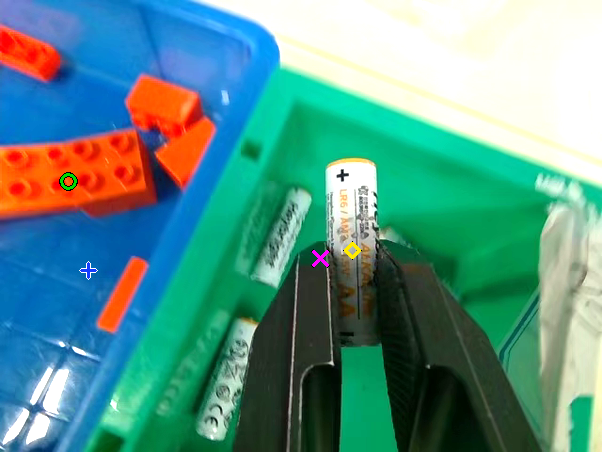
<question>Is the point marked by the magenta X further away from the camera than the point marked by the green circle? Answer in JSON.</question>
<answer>{"value": false}</answer>
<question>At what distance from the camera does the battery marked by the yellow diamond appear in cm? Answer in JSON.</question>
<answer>{"value_cm": 8.8}</answer>
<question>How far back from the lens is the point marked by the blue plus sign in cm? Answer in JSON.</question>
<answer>{"value_cm": 17.2}</answer>
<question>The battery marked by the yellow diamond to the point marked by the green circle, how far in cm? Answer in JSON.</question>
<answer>{"value_cm": 14.4}</answer>
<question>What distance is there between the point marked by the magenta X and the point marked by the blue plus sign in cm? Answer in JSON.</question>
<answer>{"value_cm": 13.7}</answer>
